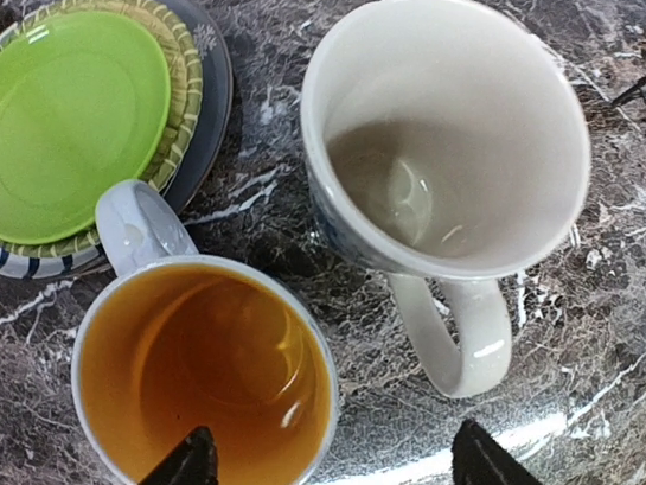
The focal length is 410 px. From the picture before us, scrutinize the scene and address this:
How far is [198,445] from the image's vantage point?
8.3 centimetres

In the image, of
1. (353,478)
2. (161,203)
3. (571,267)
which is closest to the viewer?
(161,203)

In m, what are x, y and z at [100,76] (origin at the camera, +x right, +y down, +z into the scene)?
(-0.131, -0.096, 0.200)

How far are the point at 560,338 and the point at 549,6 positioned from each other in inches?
10.81

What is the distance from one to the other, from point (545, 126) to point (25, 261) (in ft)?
0.858

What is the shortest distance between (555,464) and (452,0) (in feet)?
0.974

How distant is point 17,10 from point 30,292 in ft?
0.822

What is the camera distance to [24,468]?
0.689ft

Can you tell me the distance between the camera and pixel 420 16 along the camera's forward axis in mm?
117

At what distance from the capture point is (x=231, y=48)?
251mm

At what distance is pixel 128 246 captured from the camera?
5.05 inches

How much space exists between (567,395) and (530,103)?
0.217 m

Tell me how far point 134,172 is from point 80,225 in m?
0.040

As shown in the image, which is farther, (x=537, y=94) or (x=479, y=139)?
(x=479, y=139)

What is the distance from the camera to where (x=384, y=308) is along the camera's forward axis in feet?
0.781

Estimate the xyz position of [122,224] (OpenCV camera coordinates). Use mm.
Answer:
(-70, -6, 131)

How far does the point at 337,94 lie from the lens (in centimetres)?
13.1

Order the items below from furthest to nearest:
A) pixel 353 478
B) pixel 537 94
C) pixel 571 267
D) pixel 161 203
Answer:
pixel 571 267
pixel 353 478
pixel 161 203
pixel 537 94

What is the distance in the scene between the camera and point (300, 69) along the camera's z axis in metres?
0.252

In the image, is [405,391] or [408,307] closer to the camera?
[408,307]

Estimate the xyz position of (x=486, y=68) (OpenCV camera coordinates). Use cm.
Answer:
(6.1, -6.4, 13.3)

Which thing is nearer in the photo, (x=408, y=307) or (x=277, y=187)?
(x=408, y=307)

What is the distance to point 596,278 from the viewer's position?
0.249 metres
